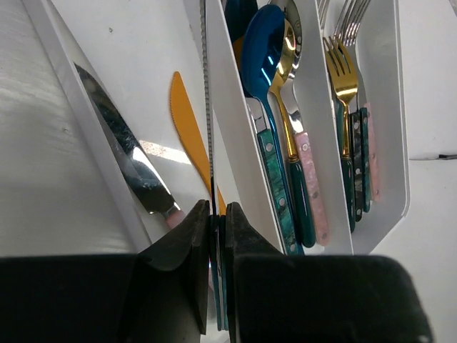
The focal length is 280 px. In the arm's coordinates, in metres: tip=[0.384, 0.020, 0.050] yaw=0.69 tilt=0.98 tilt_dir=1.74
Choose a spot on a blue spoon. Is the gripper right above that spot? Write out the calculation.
Blue spoon: at (264, 36)
Where the gripper would land: (189, 197)
Gap right in the picture ≈ 0.030 m
Gap up in the picture ≈ 0.093 m
Picture right, in the arm's axes = (cos(yaw), sin(yaw)) = (cos(0.69), sin(0.69)) = (0.771, 0.637)
Picture up, in the arm's axes = (-sin(yaw), cos(yaw)) = (-0.637, 0.771)
Move = gap right · picture right + gap up · picture up = 0.030 · (0.771, 0.637) + 0.093 · (-0.637, 0.771) = (-0.036, 0.091) m
Goal = tip + move = (0.384, 0.020) + (-0.036, 0.091) = (0.348, 0.111) m
Distance to move = √((-0.036)² + 0.091²) = 0.098 m
Lined up (within 0.02 m)? 0.098 ≥ 0.02, so no
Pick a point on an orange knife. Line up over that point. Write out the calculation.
Orange knife: at (181, 110)
Where the gripper would land: (189, 197)
Gap right in the picture ≈ -0.006 m
Gap up in the picture ≈ 0.053 m
Picture right, in the arm's axes = (cos(yaw), sin(yaw)) = (cos(0.69), sin(0.69)) = (0.771, 0.637)
Picture up, in the arm's axes = (-sin(yaw), cos(yaw)) = (-0.637, 0.771)
Move = gap right · picture right + gap up · picture up = -0.006 · (0.771, 0.637) + 0.053 · (-0.637, 0.771) = (-0.038, 0.037) m
Goal = tip + move = (0.384, 0.020) + (-0.038, 0.037) = (0.346, 0.057) m
Distance to move = √((-0.038)² + 0.037²) = 0.053 m
Lined up before the move (within 0.02 m)? 0.053 ≥ 0.02, so no
